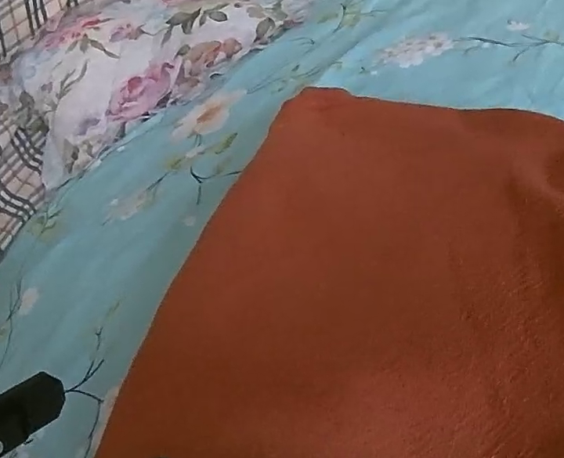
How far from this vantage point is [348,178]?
28.3 centimetres

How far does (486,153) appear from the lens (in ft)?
0.849

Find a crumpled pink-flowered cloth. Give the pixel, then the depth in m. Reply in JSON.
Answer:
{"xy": [146, 48], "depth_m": 0.624}

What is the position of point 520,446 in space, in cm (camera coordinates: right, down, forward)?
(8.2, 7.5, 14.0)

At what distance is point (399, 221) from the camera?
9.46 inches

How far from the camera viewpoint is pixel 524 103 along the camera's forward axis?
341 millimetres

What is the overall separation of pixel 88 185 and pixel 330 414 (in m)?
0.480

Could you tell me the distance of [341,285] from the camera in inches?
8.78

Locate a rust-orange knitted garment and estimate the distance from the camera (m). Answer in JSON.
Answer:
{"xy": [395, 355], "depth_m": 0.186}

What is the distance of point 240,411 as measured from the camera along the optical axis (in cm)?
19.8

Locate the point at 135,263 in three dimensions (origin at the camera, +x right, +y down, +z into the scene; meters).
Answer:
(-0.122, 0.024, 0.386)

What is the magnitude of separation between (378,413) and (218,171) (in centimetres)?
30.8

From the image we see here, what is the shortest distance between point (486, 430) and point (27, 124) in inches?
26.89

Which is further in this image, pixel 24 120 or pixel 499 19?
pixel 24 120

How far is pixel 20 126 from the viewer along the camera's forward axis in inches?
23.85

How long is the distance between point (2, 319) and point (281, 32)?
487 millimetres

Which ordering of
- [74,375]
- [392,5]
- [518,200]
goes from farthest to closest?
[392,5] → [74,375] → [518,200]

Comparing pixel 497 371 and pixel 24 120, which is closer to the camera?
pixel 497 371

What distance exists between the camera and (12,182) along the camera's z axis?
23.51 inches
